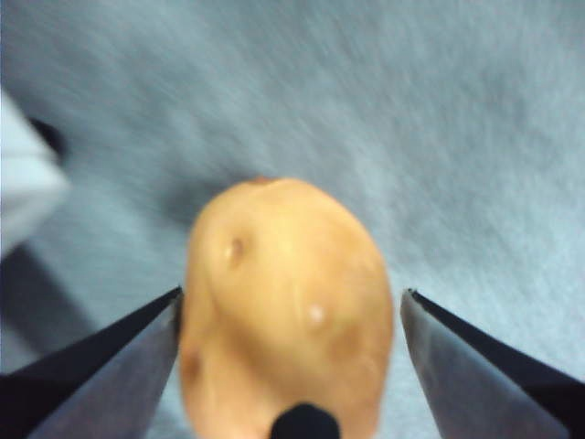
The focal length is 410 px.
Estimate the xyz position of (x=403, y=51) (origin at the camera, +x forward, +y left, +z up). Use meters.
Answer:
(0.141, -0.035, 0.057)

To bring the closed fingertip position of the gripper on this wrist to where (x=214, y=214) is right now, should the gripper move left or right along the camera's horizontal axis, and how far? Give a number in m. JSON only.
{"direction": "left", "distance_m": 0.024}

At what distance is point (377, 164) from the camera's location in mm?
147

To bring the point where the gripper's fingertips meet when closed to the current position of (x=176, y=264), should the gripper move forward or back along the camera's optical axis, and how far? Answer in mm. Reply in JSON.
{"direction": "forward", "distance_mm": 31}

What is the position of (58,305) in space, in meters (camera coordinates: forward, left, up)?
(0.175, 0.102, -0.037)

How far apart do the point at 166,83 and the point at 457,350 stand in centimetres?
13.1

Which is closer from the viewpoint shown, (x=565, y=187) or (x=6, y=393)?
(x=6, y=393)

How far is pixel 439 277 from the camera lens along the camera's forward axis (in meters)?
0.151

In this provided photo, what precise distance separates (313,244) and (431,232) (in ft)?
0.201

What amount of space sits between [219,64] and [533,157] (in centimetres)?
11.4

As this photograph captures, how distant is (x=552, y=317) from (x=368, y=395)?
0.285 feet

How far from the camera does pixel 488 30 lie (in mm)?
136

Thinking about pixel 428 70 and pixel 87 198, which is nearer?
pixel 428 70

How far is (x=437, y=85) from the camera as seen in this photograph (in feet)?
0.461

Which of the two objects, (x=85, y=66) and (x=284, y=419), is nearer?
(x=284, y=419)

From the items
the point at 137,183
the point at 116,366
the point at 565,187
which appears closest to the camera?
the point at 116,366

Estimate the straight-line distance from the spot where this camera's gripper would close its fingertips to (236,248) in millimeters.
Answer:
37

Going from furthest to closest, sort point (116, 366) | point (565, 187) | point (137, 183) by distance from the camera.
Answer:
point (137, 183) → point (565, 187) → point (116, 366)

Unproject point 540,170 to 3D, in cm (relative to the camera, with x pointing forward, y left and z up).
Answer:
(14.0, -8.2, 1.6)

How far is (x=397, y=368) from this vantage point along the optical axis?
0.523 ft

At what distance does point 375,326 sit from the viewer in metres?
0.108

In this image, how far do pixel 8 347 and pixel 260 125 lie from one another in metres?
0.150

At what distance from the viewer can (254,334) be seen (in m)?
0.095

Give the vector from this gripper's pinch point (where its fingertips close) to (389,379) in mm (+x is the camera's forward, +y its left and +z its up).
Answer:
(27, -35, -36)

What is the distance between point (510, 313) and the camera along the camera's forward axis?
15.0 cm

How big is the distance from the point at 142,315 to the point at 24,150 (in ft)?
0.206

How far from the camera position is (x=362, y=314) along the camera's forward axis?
10.5 cm
